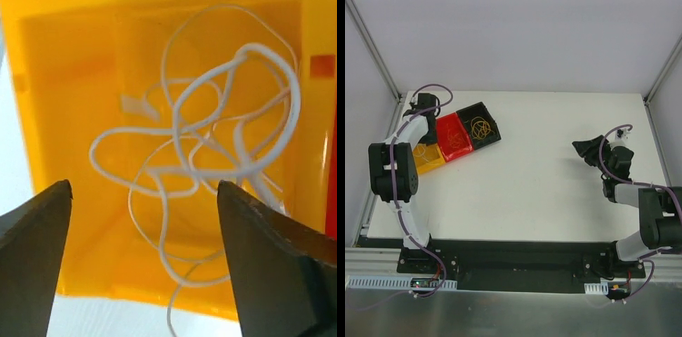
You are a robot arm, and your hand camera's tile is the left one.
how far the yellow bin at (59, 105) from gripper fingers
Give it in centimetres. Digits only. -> 6.3
